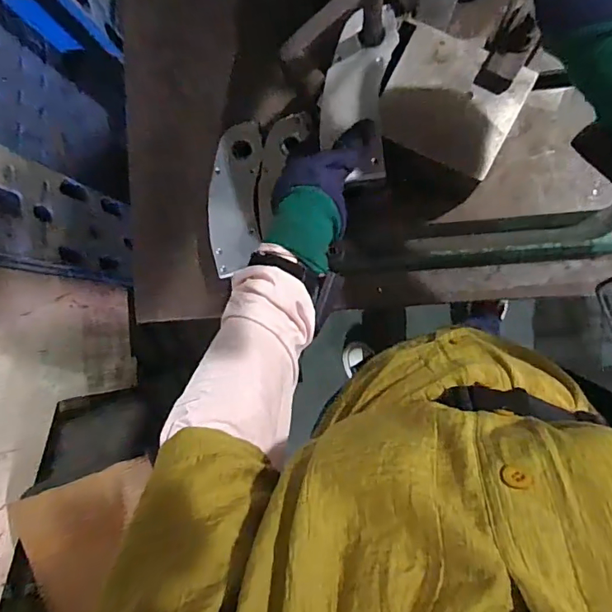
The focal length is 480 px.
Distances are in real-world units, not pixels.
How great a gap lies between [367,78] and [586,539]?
426mm

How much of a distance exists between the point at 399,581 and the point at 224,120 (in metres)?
0.598

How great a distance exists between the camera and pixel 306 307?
16.97 inches

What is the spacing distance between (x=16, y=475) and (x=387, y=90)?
873 millimetres

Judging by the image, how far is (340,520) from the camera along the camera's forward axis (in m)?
0.233

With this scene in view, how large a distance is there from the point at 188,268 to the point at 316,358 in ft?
2.694

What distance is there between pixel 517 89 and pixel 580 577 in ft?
1.394

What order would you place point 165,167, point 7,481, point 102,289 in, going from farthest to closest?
point 102,289 > point 7,481 > point 165,167

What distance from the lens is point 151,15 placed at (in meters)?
0.669

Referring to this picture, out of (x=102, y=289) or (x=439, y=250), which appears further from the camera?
(x=102, y=289)

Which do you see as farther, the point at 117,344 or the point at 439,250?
the point at 117,344

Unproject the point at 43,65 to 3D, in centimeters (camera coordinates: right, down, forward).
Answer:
(-47.1, -43.1, 85.6)

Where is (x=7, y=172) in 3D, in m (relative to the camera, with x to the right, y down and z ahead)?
(-0.393, -0.176, 0.629)

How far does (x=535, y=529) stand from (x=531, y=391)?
175 mm

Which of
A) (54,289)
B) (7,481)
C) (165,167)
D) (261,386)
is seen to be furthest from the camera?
(54,289)

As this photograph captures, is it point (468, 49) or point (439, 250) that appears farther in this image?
point (439, 250)

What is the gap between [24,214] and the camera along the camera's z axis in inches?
26.07

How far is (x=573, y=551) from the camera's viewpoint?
0.198 m

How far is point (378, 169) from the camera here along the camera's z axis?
47.4 cm

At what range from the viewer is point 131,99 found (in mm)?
644

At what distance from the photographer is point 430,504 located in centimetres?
21.6

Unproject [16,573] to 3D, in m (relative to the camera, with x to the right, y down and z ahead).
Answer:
(-0.499, 0.462, 0.824)

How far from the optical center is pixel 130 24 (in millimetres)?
665
